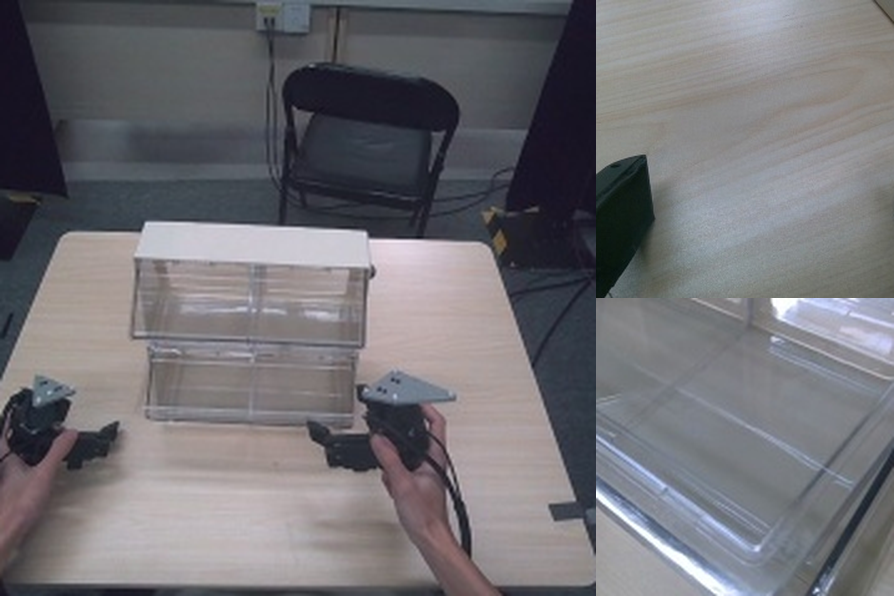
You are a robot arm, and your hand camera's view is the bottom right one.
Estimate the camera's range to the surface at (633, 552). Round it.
roughly 0.20m
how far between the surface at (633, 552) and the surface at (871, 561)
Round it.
roughly 0.10m
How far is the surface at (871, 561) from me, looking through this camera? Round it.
roughly 0.17m
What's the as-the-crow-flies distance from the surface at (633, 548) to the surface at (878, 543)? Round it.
roughly 0.10m
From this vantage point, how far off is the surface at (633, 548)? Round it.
roughly 0.20m
